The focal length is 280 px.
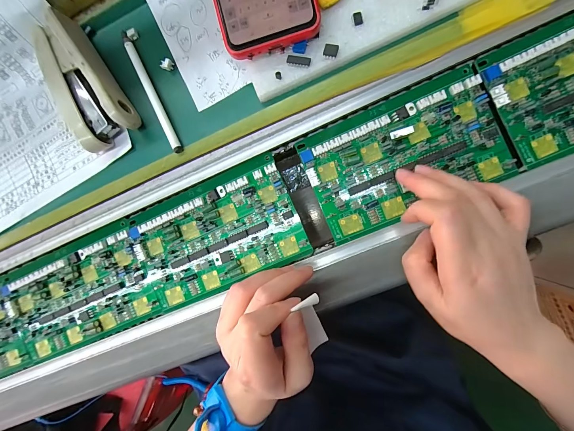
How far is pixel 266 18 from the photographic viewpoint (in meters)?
0.217

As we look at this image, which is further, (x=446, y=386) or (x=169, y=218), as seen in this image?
(x=446, y=386)

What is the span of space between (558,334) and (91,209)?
38.5cm

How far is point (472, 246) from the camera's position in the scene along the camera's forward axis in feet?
0.552

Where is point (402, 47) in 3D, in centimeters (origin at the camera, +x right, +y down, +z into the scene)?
(9.1, -13.3, 22.2)

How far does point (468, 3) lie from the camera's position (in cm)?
21.2

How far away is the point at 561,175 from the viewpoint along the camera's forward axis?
21.1 cm

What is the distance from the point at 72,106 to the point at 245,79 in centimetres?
14.9

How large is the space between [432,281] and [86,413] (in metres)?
0.664

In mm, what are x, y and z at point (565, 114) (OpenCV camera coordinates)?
(216, -78, 217)

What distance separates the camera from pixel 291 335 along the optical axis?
7.25 inches

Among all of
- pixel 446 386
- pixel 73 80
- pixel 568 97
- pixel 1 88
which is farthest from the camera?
pixel 446 386

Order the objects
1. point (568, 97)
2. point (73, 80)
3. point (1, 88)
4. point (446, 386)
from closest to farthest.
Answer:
point (568, 97) → point (73, 80) → point (1, 88) → point (446, 386)

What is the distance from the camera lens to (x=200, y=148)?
244 mm

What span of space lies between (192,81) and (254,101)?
0.061m

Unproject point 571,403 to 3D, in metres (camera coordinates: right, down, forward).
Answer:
(0.194, 0.129, 0.192)

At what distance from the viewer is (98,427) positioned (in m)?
0.522

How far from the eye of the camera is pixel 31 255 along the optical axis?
0.932 feet

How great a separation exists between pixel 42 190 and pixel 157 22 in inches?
7.64

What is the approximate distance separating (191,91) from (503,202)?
0.262 meters

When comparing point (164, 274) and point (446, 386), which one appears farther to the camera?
point (446, 386)

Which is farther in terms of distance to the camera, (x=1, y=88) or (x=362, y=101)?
(x=1, y=88)

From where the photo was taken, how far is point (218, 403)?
23.2cm
